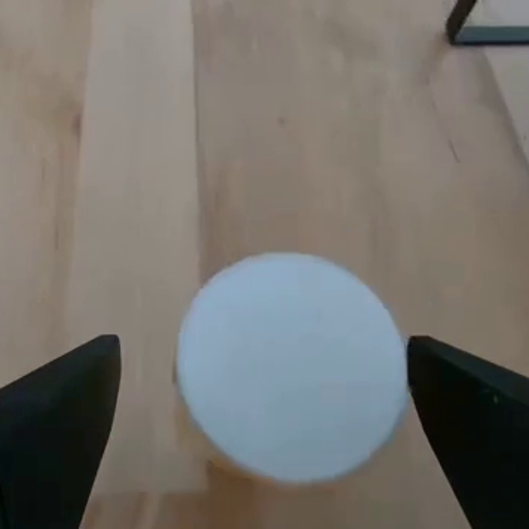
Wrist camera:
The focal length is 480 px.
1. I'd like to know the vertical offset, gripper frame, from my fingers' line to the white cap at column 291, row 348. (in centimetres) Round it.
1cm up.
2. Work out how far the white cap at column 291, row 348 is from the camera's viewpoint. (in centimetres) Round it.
The camera is 9cm from the white cap at column 291, row 348.
